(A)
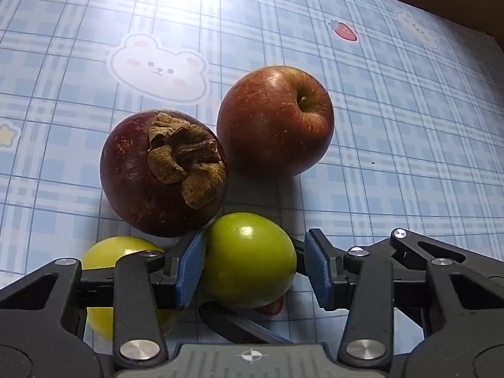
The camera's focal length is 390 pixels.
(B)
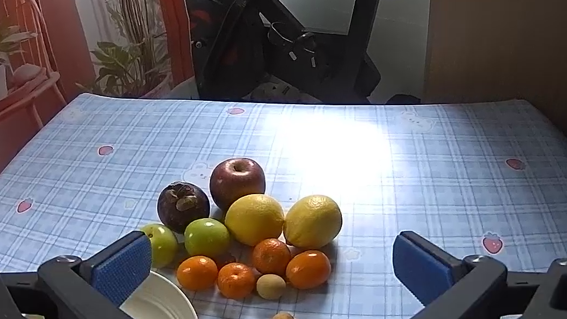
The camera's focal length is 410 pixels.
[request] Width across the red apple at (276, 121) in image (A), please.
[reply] About 6.3 cm
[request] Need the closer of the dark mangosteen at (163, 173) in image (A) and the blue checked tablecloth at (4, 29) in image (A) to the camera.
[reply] The dark mangosteen
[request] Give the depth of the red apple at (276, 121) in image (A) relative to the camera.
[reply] About 18.6 cm
